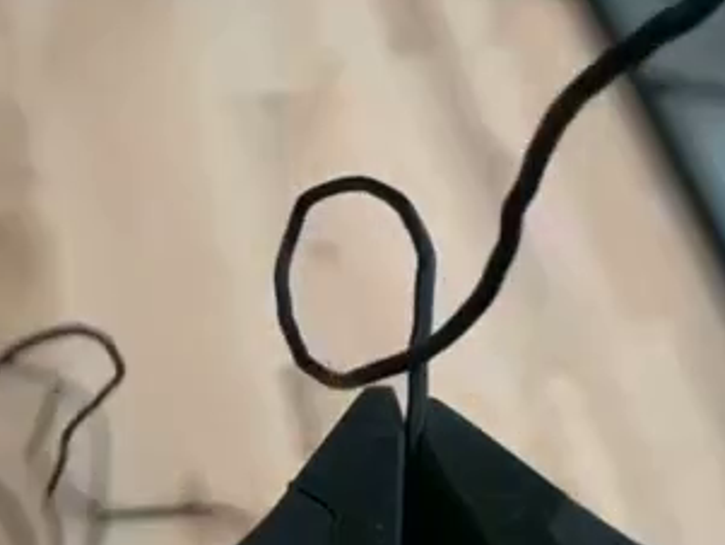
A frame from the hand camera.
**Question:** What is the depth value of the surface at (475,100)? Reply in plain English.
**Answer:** The camera sees the surface at (475,100) at a depth of 51.4 centimetres.

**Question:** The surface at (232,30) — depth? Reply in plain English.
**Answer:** Looking through the camera, the surface at (232,30) is about 43.0 centimetres away.

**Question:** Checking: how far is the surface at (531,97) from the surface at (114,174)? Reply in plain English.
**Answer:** The surface at (531,97) and the surface at (114,174) are 31.6 centimetres apart.

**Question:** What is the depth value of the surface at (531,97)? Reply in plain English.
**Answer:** In this image, the depth of the surface at (531,97) is roughly 54.9 centimetres.

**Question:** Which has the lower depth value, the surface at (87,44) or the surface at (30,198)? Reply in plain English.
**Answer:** Weighing the surface at (87,44) against the surface at (30,198) for camera distance, the nearer is the surface at (30,198).

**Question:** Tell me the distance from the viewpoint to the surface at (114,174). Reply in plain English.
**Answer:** The distance between the lens and the surface at (114,174) is 34.4 centimetres.

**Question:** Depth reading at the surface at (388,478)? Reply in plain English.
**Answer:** By my estimate, the surface at (388,478) is 7.7 centimetres from the camera.

